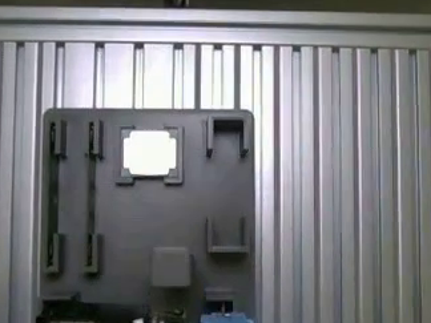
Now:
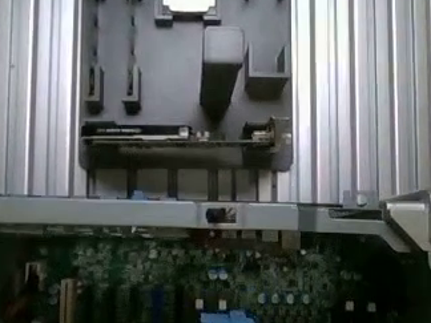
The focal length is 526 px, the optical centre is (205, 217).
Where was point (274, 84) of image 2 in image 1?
[234, 255]
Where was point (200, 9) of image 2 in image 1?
[160, 173]
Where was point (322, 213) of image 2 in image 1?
out of view
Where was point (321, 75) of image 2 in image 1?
[285, 232]
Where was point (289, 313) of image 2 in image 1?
out of view
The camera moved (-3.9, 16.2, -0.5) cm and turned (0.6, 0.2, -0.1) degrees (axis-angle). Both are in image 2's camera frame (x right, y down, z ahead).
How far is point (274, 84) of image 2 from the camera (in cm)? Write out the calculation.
In image 1: (234, 255)
Lens distortion: small
Without the rotation = (234, 255) rotated by (-0.6, -0.2, 0.1) degrees = (232, 261)
Disparity in y = 261 − 84 = 177 px
Pixels from centre = 261 − 217 = 44 px
Depth = (focal length × move down − pixels from centre × move ahead) ÷ disparity = (526 × 16.2 − 44 × (-0.5)) ÷ 177 = (8521.2 − (-22)) ÷ 177 = 8543.2 ÷ 177 = 48.3 cm
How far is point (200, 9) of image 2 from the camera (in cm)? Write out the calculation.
In image 1: (160, 173)
Lens distortion: small
Without the rotation = (160, 173) rotated by (-0.6, -0.2, 0.1) degrees = (158, 178)
Disparity in y = 178 − 9 = 169 px
Pixels from centre = 178 − 217 = -39 px
Depth = (focal length × move down − pixels from centre × move ahead) ÷ disparity = (526 × 16.2 − (-39) × (-0.5)) ÷ 169 = (8521.2 − 19.5) ÷ 169 = 8501.7 ÷ 169 = 50.3 cm
